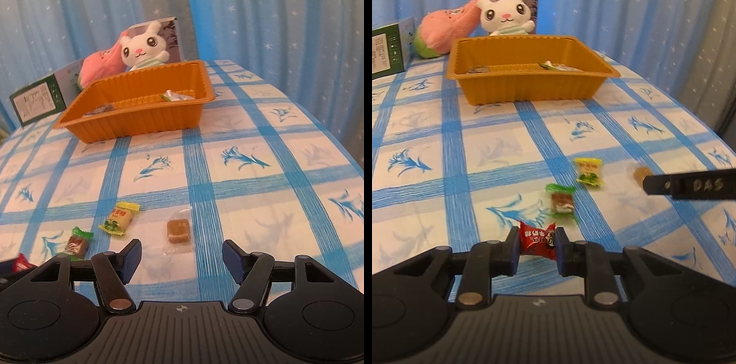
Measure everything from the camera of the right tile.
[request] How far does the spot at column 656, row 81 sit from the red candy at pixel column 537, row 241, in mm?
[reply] Just about 1089 mm.
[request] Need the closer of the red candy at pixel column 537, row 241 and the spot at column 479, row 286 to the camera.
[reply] I'd say the spot at column 479, row 286.
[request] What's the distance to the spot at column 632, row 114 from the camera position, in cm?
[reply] Close to 37.4 cm.
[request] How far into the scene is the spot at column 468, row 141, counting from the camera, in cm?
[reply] Somewhere near 27.5 cm.
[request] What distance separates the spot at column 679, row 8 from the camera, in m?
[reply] It's roughly 0.678 m from the lens.
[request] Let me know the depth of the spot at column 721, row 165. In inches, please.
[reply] Somewhere near 12.3 in.
